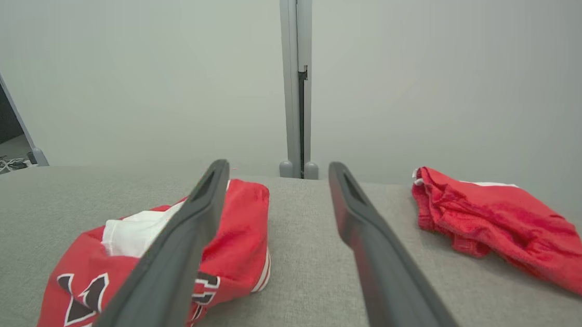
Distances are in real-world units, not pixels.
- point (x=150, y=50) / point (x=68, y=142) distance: 50.8 cm.
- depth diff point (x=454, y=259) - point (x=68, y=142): -55.6 cm.
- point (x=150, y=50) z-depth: 61.3 cm.
